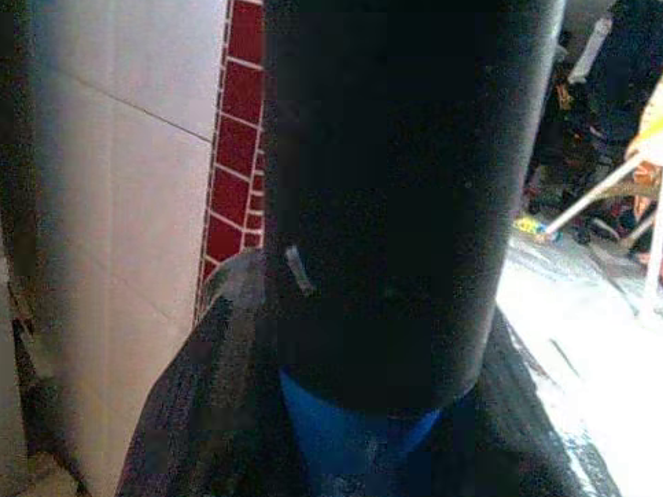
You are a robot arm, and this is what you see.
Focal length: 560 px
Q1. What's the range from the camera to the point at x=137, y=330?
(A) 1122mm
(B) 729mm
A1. B

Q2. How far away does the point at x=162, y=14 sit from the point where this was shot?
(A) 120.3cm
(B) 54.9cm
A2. B

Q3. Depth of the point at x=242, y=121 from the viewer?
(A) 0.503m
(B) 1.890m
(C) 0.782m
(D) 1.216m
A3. A

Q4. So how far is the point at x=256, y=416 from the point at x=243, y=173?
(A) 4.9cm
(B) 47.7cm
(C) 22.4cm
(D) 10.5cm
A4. B

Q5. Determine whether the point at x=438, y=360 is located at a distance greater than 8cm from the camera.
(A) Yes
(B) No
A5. B

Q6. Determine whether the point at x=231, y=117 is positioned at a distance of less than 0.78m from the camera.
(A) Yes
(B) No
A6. A

